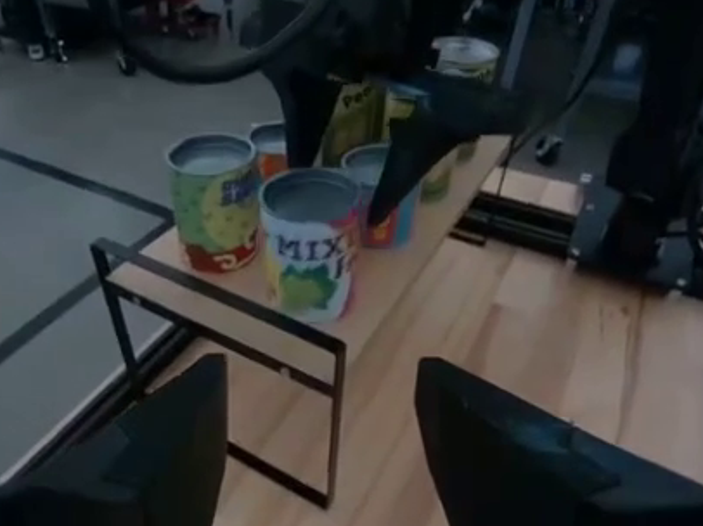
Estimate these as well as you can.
The forward distance from the fingertips along the approach axis to the can located at [212, 158] is three hundred nine millimetres.
The lateral move that lines the hand up with the can located at [212, 158] is sixty-one millimetres to the left.
